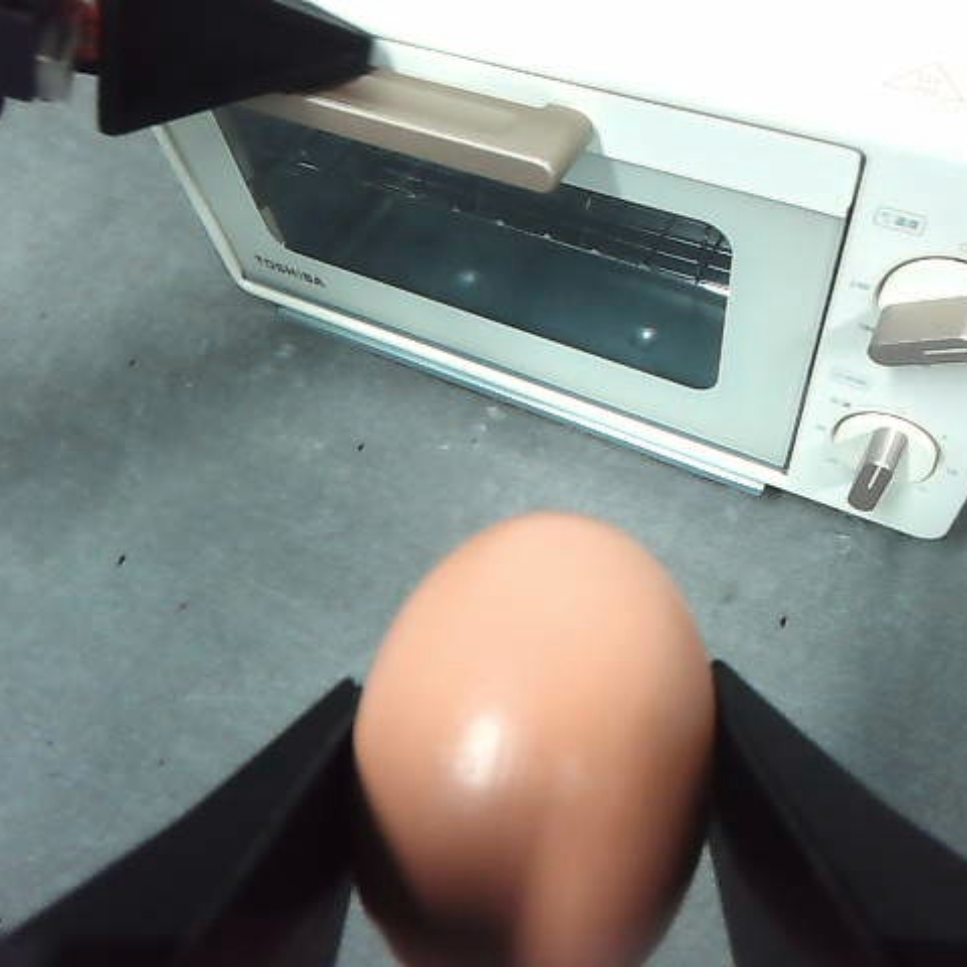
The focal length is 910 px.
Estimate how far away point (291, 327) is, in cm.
49.7
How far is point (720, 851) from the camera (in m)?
0.102
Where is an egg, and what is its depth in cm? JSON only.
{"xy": [536, 714], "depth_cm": 8.7}
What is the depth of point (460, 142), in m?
0.270
